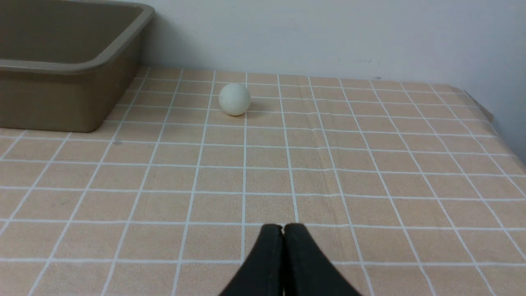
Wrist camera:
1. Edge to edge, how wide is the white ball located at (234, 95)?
approx. 3.9 centimeters
